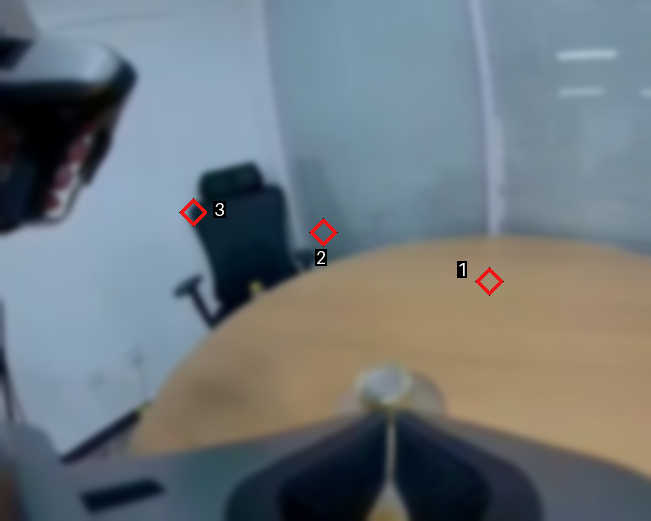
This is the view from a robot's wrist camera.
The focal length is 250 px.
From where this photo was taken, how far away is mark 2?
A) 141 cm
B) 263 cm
A) 141 cm

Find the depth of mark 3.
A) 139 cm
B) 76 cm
A) 139 cm

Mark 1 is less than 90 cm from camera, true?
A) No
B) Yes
B) Yes

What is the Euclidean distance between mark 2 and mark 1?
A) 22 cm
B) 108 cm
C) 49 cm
B) 108 cm

